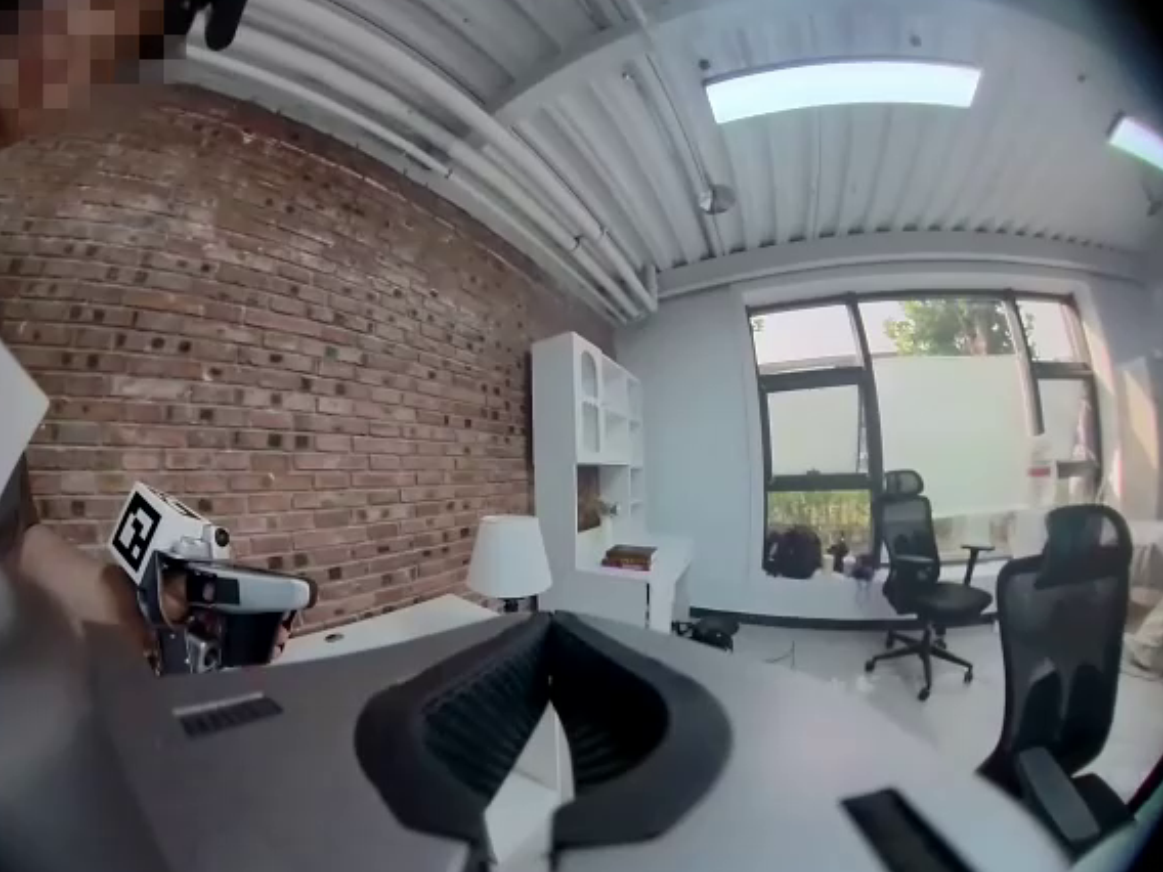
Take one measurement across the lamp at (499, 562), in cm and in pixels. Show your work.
True size: about 18.2 cm
Edges: (471, 562), (547, 562)
Apparent size = 547 - 471 = 76 px
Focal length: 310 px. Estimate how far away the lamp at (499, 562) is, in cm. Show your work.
Distance from the camera = focal length * true size / apparent size = 310 * 18.2 / 76 = 74.2 cm
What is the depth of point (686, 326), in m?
2.358
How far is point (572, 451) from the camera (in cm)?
145.0
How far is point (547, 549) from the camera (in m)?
1.529
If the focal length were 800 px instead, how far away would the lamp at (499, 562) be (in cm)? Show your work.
Distance from the camera = focal length * true size / apparent size = 800 * 18.2 / 76 = 191.6 cm
